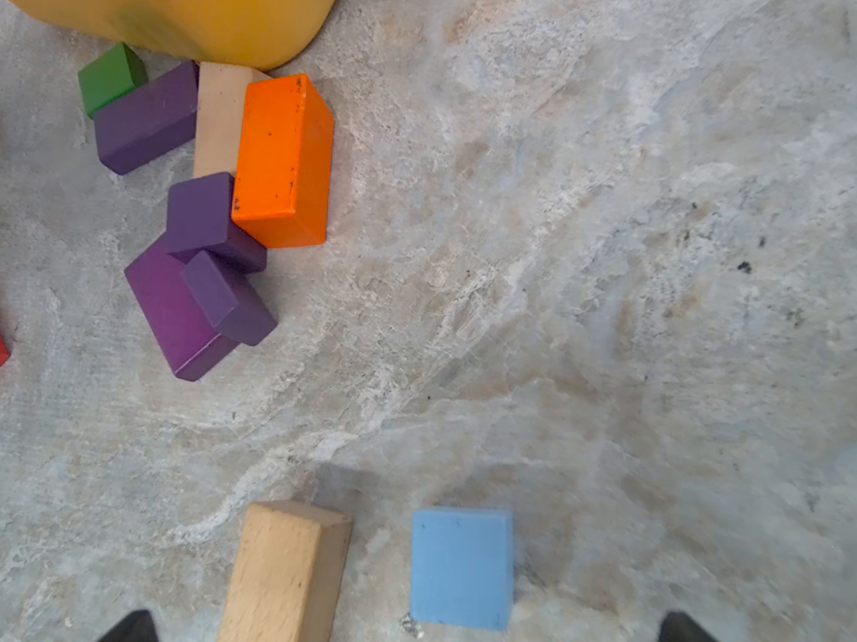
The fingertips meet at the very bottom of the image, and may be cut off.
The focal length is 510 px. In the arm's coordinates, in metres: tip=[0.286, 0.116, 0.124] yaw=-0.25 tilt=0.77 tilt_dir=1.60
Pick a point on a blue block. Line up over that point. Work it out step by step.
Blue block: pixel (460, 570)
Going straight down, the gripper lands at: (485, 577)
Offset right in the image ≈ -0.009 m
Offset up in the image ≈ 0.002 m
Image right, in the arm's axes = (cos(yaw), sin(yaw)) = (cos(-0.25), sin(-0.25)) = (0.969, -0.247)
Image up, in the arm's axes = (-sin(yaw), cos(yaw)) = (0.247, 0.969)
Move = offset right × image right + offset up × image up = -0.009 × (0.969, -0.247) + 0.002 × (0.247, 0.969) = (-0.008, 0.004) m
New position = tip + move = (0.286, 0.116) + (-0.008, 0.004) = (0.278, 0.120) m
Length of the move = √((-0.008)² + 0.004²) = 0.009 m
Lined up before moving (within 0.02 m)? 0.009 < 0.02, so yes
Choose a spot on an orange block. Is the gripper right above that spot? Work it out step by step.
Orange block: pixel (283, 162)
Going straight down, the gripper lands at: (485, 577)
Offset right in the image ≈ -0.083 m
Offset up in the image ≈ 0.157 m
Image right, in the arm's axes = (cos(yaw), sin(yaw)) = (cos(-0.25), sin(-0.25)) = (0.969, -0.247)
Image up, in the arm's axes = (-sin(yaw), cos(yaw)) = (0.247, 0.969)
Move = offset right × image right + offset up × image up = -0.083 × (0.969, -0.247) + 0.157 × (0.247, 0.969) = (-0.042, 0.173) m
New position = tip + move = (0.286, 0.116) + (-0.042, 0.173) = (0.244, 0.289) m
Length of the move = √((-0.042)² + 0.173²) = 0.178 m
Lined up (within 0.02 m)? 0.178 ≥ 0.02, so no
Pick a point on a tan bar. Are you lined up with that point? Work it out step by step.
Tan bar: pixel (281, 611)
Going straight down, the gripper lands at: (485, 577)
Offset right in the image ≈ -0.076 m
Offset up in the image ≈ -0.013 m
Image right, in the arm's axes = (cos(yaw), sin(yaw)) = (cos(-0.25), sin(-0.25)) = (0.969, -0.247)
Image up, in the arm's axes = (-sin(yaw), cos(yaw)) = (0.247, 0.969)
Move = offset right × image right + offset up × image up = -0.076 × (0.969, -0.247) + (-0.013) × (0.247, 0.969) = (-0.077, 0.006) m
New position = tip + move = (0.286, 0.116) + (-0.077, 0.006) = (0.209, 0.122) m
Length of the move = √((-0.077)² + 0.006²) = 0.077 m
Lined up (within 0.02 m)? 0.077 ≥ 0.02, so no
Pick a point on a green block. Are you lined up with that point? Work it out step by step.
Green block: pixel (112, 78)
Going straight down, the gripper lands at: (485, 577)
Offset right in the image ≈ -0.204 m
Offset up in the image ≈ 0.236 m
Image right, in the arm's axes = (cos(yaw), sin(yaw)) = (cos(-0.25), sin(-0.25)) = (0.969, -0.247)
Image up, in the arm's axes = (-sin(yaw), cos(yaw)) = (0.247, 0.969)
Move = offset right × image right + offset up × image up = -0.204 × (0.969, -0.247) + 0.236 × (0.247, 0.969) = (-0.139, 0.279) m
New position = tip + move = (0.286, 0.116) + (-0.139, 0.279) = (0.147, 0.395) m
Length of the move = √((-0.139)² + 0.279²) = 0.312 m
Lined up (within 0.02 m)? 0.312 ≥ 0.02, so no
